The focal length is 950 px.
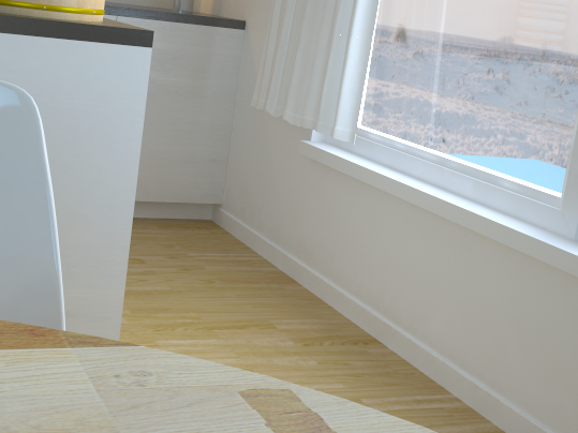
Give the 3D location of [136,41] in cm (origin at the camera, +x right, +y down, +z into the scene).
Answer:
(-36, -41, 219)

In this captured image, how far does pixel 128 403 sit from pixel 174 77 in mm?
3485

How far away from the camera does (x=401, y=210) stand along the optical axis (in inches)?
122

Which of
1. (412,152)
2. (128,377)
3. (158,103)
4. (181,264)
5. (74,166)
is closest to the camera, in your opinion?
(128,377)

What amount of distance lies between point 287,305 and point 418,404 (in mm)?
795

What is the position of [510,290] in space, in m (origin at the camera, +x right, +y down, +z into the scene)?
(0.59, 0.20, 2.64)

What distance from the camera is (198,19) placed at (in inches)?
162

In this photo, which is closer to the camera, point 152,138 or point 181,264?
point 181,264

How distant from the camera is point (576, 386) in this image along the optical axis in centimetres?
243

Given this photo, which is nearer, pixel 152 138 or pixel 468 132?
pixel 468 132

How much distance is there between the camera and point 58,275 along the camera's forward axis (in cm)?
130

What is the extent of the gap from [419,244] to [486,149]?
365mm

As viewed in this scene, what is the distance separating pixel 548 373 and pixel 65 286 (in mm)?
1238

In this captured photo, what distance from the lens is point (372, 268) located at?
10.7ft

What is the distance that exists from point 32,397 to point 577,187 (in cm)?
201

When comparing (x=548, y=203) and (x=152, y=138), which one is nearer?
(x=548, y=203)

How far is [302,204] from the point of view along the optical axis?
3.70m

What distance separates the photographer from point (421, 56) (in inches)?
125

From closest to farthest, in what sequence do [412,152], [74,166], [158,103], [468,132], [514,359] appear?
[74,166]
[514,359]
[468,132]
[412,152]
[158,103]

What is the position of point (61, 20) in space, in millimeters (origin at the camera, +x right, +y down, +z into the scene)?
(-519, -447, 2115)

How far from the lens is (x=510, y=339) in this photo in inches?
104

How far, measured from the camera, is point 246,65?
13.8 ft

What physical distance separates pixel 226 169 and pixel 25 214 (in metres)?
3.07
